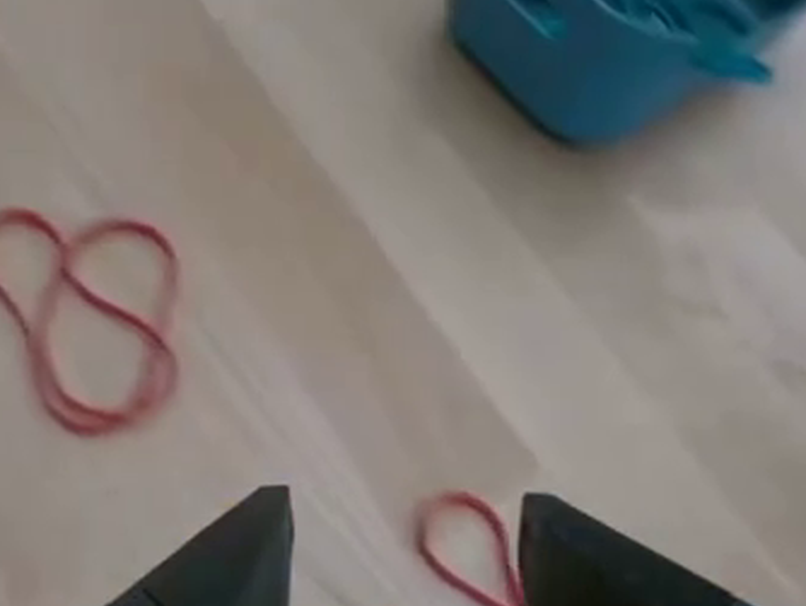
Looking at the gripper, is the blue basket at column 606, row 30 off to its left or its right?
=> right
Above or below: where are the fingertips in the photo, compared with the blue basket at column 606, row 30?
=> below
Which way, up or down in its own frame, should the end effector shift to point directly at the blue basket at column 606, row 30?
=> up
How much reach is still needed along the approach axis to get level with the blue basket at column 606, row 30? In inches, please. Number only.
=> 6.3
